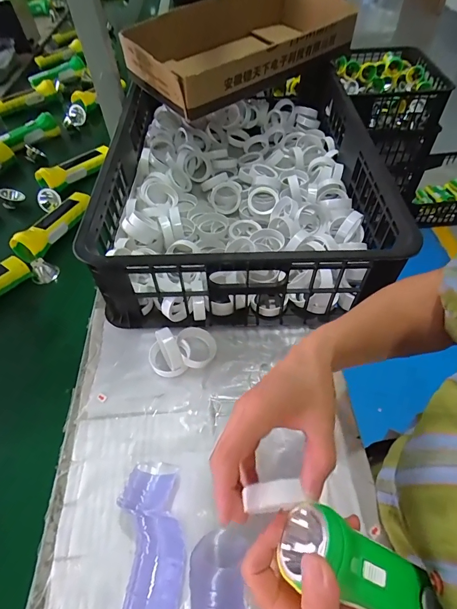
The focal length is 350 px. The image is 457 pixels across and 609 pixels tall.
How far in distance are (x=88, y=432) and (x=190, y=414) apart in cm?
11.9

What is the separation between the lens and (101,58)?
0.55 meters

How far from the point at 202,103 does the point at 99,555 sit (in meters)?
0.65

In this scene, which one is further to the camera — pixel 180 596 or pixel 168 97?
pixel 168 97

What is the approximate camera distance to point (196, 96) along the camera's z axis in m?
0.58

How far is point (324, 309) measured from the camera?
49.0cm

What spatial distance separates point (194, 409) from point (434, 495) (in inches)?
10.17

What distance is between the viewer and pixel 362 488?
0.36 m

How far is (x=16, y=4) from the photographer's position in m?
1.15

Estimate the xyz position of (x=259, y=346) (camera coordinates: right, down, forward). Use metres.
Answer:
(0.042, 0.057, 0.472)

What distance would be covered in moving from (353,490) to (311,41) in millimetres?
735

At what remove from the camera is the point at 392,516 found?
13.01 inches

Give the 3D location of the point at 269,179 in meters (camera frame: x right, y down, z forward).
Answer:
(0.074, -0.228, 0.638)

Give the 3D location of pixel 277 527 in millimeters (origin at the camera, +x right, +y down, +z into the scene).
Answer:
(34, 157, 248)

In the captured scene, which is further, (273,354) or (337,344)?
(273,354)

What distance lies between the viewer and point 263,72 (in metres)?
0.63

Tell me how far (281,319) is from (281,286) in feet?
0.24

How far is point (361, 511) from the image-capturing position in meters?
0.35

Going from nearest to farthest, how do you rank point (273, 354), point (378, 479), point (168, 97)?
point (378, 479)
point (273, 354)
point (168, 97)

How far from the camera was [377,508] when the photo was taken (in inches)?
13.94

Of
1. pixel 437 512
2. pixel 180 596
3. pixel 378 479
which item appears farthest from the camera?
pixel 378 479

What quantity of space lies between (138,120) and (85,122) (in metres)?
0.30
